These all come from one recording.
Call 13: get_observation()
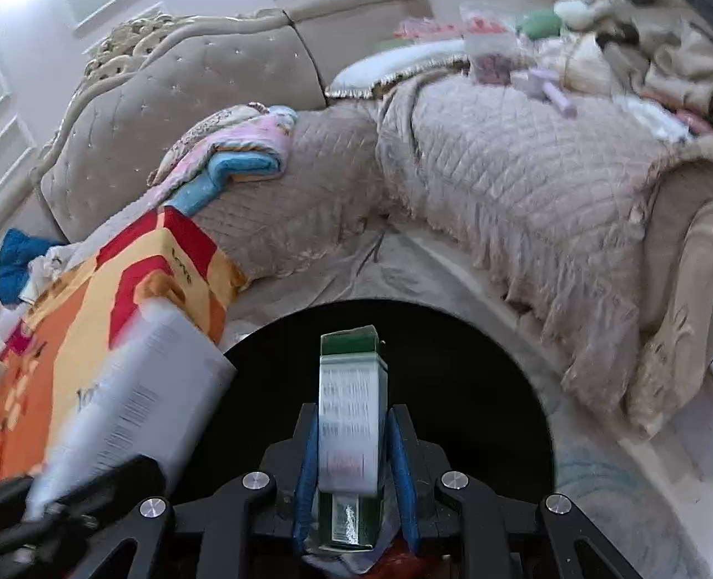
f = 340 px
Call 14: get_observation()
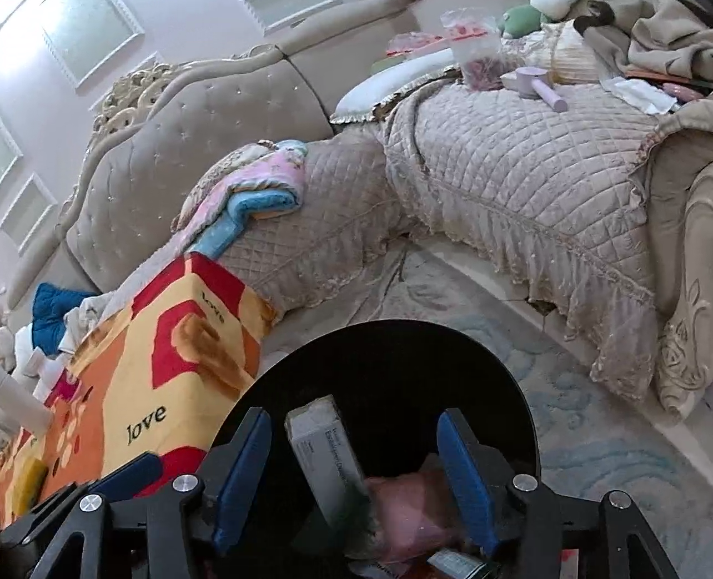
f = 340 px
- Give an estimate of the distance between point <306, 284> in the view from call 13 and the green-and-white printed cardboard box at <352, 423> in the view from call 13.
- Measured in 3D, the distance from point <306, 284> in the view from call 13 to the green-and-white printed cardboard box at <352, 423> in the view from call 13 is 96.5 cm.
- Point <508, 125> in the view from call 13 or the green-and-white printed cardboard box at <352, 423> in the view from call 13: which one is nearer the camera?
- Between point <508, 125> in the view from call 13 and the green-and-white printed cardboard box at <352, 423> in the view from call 13, the lens is nearest to the green-and-white printed cardboard box at <352, 423> in the view from call 13.
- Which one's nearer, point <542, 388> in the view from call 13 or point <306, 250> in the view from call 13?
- The nearer to the camera, of point <542, 388> in the view from call 13 and point <306, 250> in the view from call 13, is point <542, 388> in the view from call 13.
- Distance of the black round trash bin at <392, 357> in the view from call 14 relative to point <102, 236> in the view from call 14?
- The distance separating point <102, 236> in the view from call 14 and the black round trash bin at <392, 357> in the view from call 14 is roughly 174.0 cm.
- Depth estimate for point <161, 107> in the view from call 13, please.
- Seen from the camera, point <161, 107> in the view from call 13 lies at a depth of 116.3 cm.
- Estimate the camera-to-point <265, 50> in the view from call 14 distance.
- The distance between the lens and point <265, 50> in the view from call 14 is 138.5 cm.
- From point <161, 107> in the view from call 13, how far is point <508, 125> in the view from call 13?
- Between point <161, 107> in the view from call 13 and point <508, 125> in the view from call 13, the distance is 136.3 cm.
